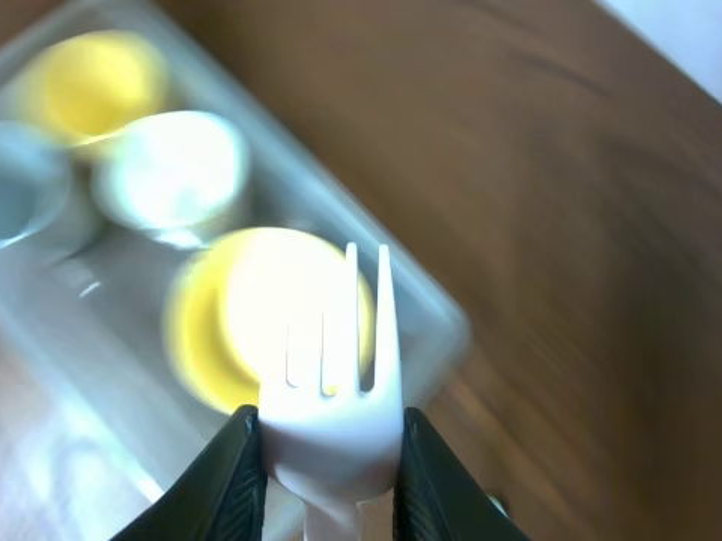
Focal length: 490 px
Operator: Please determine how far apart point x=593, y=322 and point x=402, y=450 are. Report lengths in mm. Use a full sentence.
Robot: A straight line from point x=593, y=322 to point x=402, y=450 would be 350 mm long.
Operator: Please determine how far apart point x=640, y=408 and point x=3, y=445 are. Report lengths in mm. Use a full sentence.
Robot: A straight line from point x=640, y=408 to point x=3, y=445 would be 467 mm long.
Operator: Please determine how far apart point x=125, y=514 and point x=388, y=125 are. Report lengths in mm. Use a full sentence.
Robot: A straight line from point x=125, y=514 to point x=388, y=125 would be 354 mm long.
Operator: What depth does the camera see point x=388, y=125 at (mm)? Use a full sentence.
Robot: The depth of point x=388, y=125 is 402 mm.
